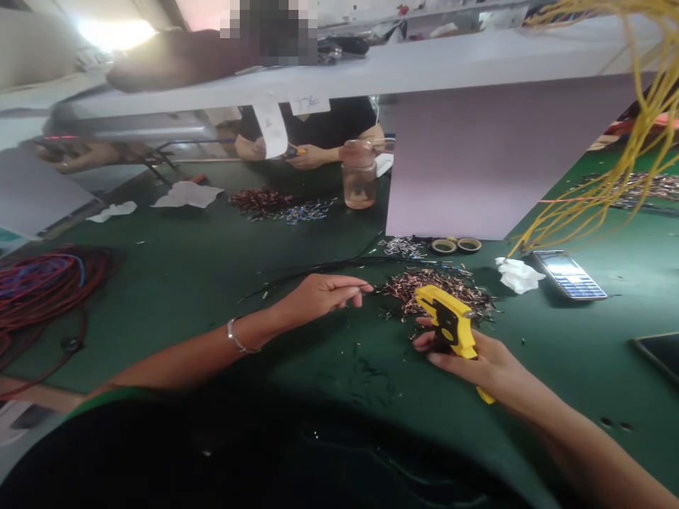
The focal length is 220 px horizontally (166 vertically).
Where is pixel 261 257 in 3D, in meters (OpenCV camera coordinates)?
(-0.176, 0.010, 0.506)

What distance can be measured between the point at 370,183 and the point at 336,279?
0.366 m

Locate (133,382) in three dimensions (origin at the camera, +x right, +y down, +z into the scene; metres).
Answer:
(-0.228, 0.187, 0.243)

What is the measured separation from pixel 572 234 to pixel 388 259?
0.317 meters

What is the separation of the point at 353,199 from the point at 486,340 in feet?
1.481

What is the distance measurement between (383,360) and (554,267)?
366 millimetres

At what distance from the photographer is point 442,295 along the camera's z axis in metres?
0.229

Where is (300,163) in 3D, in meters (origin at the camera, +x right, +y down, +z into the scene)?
(-0.124, -0.380, 0.715)

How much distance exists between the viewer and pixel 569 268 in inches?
15.28

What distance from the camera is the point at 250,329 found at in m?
0.268

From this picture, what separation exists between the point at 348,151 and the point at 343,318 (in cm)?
42.4

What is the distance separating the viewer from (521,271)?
0.391 meters

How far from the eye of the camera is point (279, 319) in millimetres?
267

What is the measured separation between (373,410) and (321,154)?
0.798 metres

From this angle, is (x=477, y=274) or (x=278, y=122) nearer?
(x=278, y=122)

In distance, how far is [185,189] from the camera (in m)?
0.717

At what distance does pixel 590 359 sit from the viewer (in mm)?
299

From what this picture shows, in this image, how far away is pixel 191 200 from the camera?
683 mm

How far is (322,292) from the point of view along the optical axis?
0.274 m
